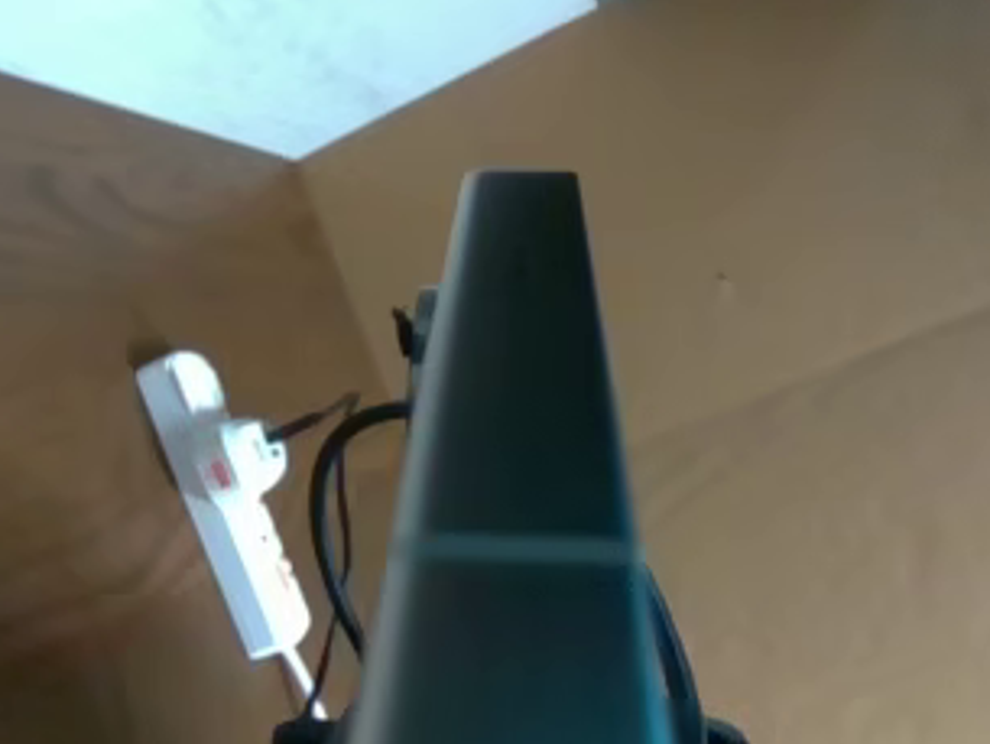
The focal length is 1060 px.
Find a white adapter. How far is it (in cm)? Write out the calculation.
Position in the image: (225, 462)
Edge pixels: (184, 352), (300, 638)
Size in the image = sqrt((300 - 184)**2 + (638 - 352)**2) = 309 px
Actual size ~ 20.7 cm
Depth = focal length * actual size / size in the image = 1060 * 20.7 / 309 = 71.0 cm
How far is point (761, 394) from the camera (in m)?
1.01
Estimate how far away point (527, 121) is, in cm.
106.5
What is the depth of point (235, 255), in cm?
91.6
